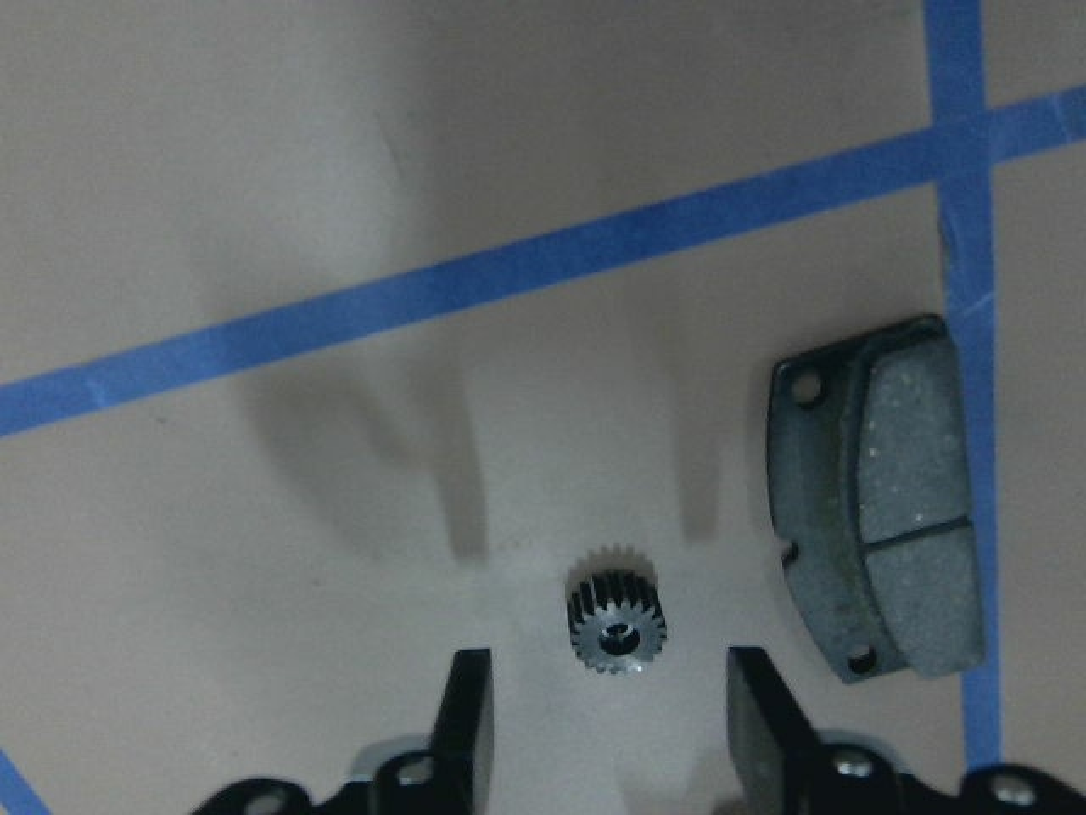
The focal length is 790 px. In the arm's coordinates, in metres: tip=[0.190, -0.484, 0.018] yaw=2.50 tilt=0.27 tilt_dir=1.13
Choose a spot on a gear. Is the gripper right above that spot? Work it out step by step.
Gear: pixel (616, 615)
Spot straight below the gripper: (598, 637)
Offset right in the image ≈ 0.004 m
Offset up in the image ≈ 0.006 m
Image right, in the arm's axes = (cos(yaw), sin(yaw)) = (cos(2.50), sin(2.50)) = (-0.801, 0.598)
Image up, in the arm's axes = (-sin(yaw), cos(yaw)) = (-0.598, -0.801)
Move = offset right × image right + offset up × image up = 0.004 × (-0.801, 0.598) + 0.006 × (-0.598, -0.801) = (-0.007, -0.002) m
New position = tip + move = (0.190, -0.484) + (-0.007, -0.002) = (0.183, -0.486) m
Distance to move = √((-0.007)² + (-0.002)²) = 0.007 m
Lined up (within 0.02 m)? 0.007 < 0.02, so yes
